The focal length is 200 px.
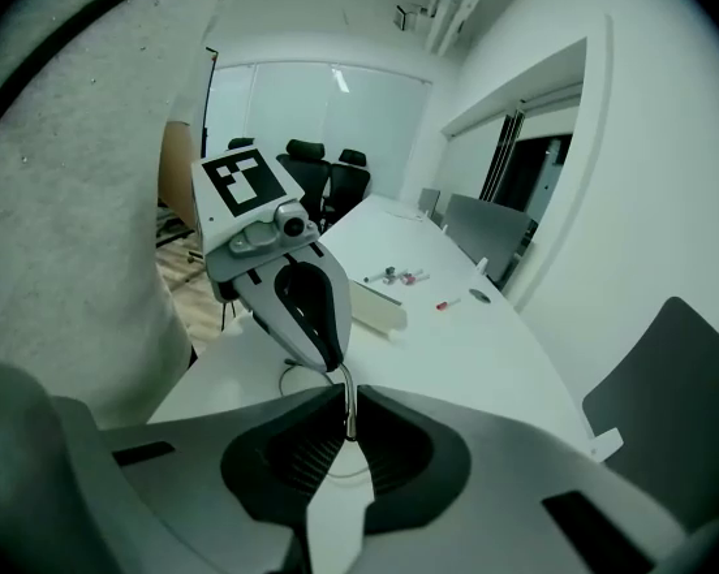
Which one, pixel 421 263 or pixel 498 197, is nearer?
pixel 421 263

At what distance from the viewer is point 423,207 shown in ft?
6.307

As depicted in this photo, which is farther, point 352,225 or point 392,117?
point 392,117

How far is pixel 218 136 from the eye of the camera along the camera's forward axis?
2.081m

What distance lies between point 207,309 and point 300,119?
8.599 feet

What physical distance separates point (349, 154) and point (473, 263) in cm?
220.9

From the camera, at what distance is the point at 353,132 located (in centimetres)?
217.5

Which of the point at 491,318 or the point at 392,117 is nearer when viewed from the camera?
the point at 491,318

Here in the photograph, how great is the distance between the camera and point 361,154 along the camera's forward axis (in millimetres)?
2252

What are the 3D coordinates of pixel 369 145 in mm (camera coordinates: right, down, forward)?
(142, -1850, 2247)

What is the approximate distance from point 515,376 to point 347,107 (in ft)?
10.020

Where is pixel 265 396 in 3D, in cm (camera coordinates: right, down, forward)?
(-9.4, 11.0, 17.0)

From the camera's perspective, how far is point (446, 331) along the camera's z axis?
0.337m

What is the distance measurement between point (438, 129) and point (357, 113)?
1.049 meters

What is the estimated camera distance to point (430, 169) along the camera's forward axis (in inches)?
90.99

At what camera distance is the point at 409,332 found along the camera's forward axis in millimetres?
313

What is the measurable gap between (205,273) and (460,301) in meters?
1.890

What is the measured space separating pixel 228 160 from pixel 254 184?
2.9 centimetres

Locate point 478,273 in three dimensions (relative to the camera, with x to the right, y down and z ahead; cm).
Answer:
(44.7, -4.9, 68.1)

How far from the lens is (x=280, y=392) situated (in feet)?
0.589

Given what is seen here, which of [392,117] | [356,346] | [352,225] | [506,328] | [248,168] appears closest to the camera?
[248,168]

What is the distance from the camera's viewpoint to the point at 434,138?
211.0 centimetres

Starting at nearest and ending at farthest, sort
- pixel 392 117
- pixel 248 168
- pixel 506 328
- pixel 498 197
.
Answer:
pixel 248 168
pixel 506 328
pixel 498 197
pixel 392 117
